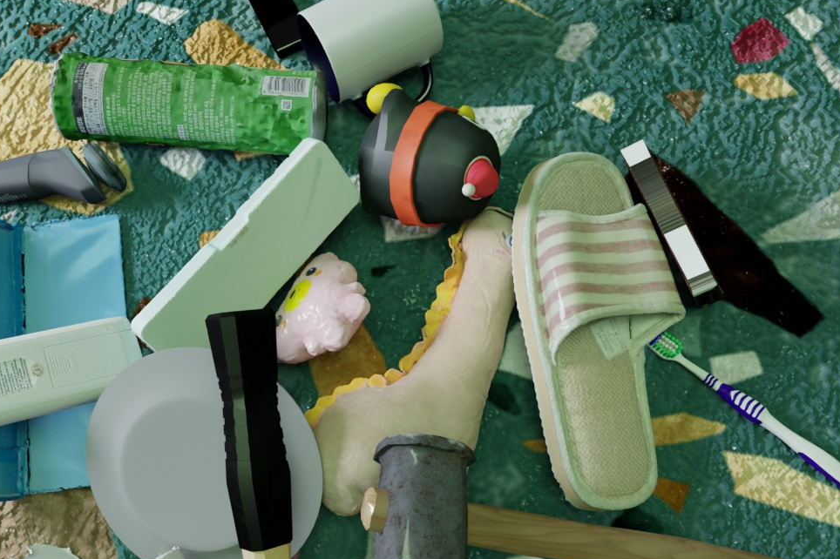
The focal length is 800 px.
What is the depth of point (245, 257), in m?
0.581
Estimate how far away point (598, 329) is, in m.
0.544
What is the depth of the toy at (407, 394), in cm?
59.2
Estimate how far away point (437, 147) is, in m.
0.560
